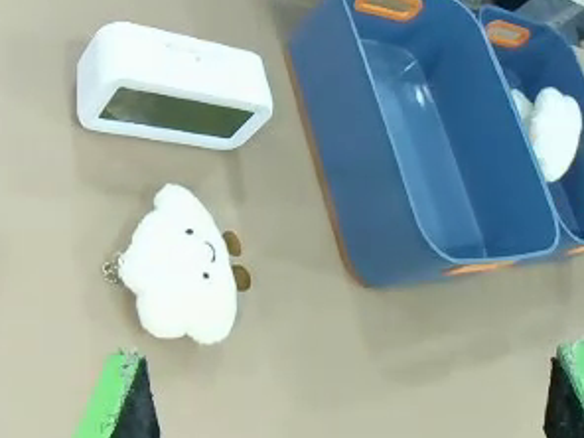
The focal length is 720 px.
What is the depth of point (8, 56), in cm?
46.5
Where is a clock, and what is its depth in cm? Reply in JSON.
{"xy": [172, 87], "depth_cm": 46.5}
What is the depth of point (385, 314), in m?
0.60
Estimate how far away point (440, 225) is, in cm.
68.4
